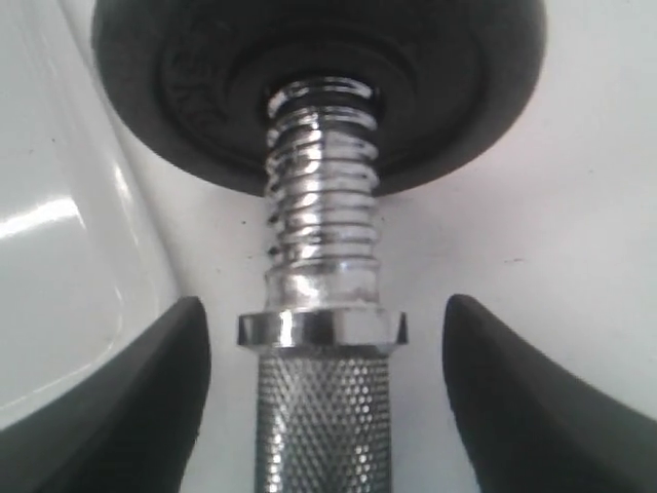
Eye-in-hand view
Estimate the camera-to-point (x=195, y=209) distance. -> Looking through the camera, point (x=195, y=209) is about 15.5 cm away.
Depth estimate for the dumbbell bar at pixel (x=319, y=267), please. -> From the viewpoint of this photo, the dumbbell bar at pixel (x=319, y=267) is 9.1 cm away.
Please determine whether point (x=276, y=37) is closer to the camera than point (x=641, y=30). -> yes
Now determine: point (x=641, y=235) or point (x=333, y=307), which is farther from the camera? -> Of point (x=641, y=235) and point (x=333, y=307), the more distant from the viewpoint is point (x=641, y=235).
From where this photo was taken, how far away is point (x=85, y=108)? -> Point (x=85, y=108) is at a depth of 16.4 cm.
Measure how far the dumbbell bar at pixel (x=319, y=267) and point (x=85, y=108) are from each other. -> Point (x=85, y=108) lies at a distance from the dumbbell bar at pixel (x=319, y=267) of about 11.4 cm.
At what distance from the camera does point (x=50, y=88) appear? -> The depth of point (x=50, y=88) is 16.6 cm.
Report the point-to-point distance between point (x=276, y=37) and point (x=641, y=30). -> The real-world distance between point (x=276, y=37) and point (x=641, y=30) is approximately 16.1 cm.
